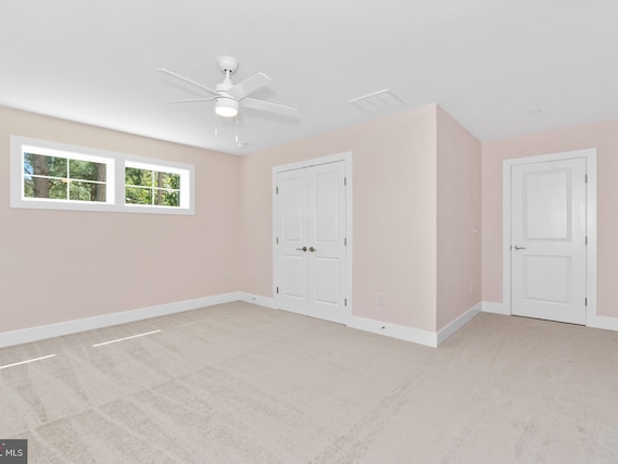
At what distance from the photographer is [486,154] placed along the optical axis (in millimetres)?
4923

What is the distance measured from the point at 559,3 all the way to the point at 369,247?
2.67 m

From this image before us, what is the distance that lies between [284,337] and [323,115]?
2.60m

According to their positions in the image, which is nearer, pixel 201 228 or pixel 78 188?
pixel 78 188

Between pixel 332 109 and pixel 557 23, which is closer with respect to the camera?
pixel 557 23

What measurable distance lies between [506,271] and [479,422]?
325 cm

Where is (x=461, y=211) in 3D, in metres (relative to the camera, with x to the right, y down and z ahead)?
(1.92, -0.26, 4.17)

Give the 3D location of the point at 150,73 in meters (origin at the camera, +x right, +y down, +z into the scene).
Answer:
(-1.34, -1.34, 2.70)

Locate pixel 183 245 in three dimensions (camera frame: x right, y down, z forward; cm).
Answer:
(-196, 20, 498)

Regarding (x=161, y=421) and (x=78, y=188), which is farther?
(x=78, y=188)

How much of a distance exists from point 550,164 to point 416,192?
2232 millimetres

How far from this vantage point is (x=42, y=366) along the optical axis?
2866 millimetres

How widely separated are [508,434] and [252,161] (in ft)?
15.8

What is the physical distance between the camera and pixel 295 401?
233 centimetres

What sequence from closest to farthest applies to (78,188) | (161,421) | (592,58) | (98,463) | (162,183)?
(98,463)
(161,421)
(592,58)
(78,188)
(162,183)

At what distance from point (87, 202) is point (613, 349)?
6.09m

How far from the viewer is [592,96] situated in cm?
327

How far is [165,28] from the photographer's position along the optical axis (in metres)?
2.12

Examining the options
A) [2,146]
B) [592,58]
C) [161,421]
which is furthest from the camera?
[2,146]

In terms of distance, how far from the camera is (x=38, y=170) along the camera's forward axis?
3756mm

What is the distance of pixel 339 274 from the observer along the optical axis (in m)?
4.36

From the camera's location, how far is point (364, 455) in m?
1.78

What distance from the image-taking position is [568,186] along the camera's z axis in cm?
431
